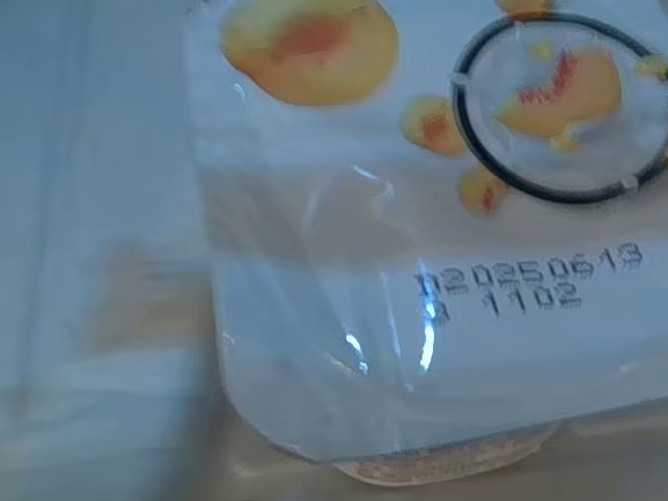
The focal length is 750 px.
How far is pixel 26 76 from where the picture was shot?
18.4cm

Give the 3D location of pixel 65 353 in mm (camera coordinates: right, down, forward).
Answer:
(-53, 20, 155)

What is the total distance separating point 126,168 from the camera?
0.559 ft

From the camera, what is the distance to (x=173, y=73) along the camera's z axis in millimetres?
184

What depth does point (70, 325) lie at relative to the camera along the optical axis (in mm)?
152

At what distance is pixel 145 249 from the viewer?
6.35 inches

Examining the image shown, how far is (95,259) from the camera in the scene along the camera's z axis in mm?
159

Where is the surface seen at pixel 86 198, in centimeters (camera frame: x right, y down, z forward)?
(-5.3, -1.1, 16.6)

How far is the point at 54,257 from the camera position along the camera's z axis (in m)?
0.159

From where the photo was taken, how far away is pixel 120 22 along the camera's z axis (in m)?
0.193

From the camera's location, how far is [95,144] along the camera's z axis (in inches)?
6.84
